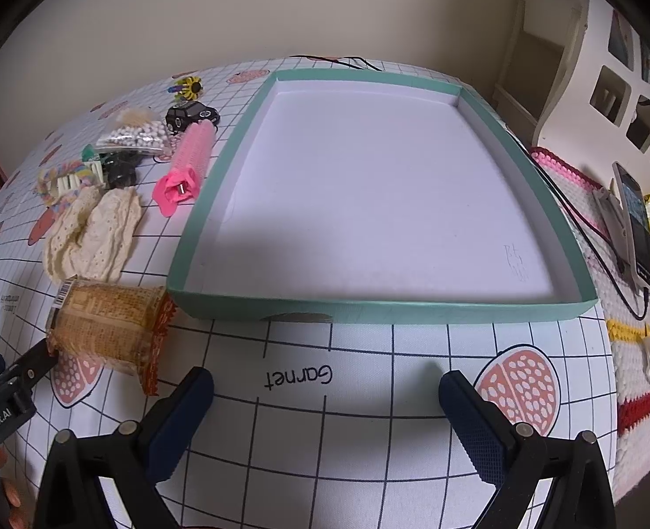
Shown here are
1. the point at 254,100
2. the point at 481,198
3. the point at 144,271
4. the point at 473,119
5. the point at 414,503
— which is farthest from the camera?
the point at 473,119

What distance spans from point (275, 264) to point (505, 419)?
12.5 centimetres

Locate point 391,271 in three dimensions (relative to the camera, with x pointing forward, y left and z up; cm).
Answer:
(13.9, -3.5, -0.4)

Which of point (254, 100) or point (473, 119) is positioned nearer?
point (254, 100)

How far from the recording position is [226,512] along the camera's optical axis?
0.07m

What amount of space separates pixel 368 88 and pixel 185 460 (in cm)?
37.1

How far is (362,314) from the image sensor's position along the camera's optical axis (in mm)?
113

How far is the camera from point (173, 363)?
11.1cm

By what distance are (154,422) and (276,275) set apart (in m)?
0.09

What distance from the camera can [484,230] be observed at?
0.16 meters

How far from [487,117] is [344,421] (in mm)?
297

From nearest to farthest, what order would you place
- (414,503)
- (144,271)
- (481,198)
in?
(414,503), (144,271), (481,198)

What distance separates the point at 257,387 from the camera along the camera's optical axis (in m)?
0.11

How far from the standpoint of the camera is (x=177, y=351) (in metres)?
0.12

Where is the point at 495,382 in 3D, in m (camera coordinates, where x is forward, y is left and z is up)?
(0.106, -0.086, -0.056)

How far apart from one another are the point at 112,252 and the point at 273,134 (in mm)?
161

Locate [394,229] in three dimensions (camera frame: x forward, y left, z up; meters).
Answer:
(0.155, -0.041, 0.021)

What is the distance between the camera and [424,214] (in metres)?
0.16

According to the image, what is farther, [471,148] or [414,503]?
[471,148]

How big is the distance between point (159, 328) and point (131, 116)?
242mm

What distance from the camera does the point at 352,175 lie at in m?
0.18

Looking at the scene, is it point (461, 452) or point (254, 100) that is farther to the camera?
point (254, 100)

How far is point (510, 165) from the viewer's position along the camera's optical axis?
0.618 ft
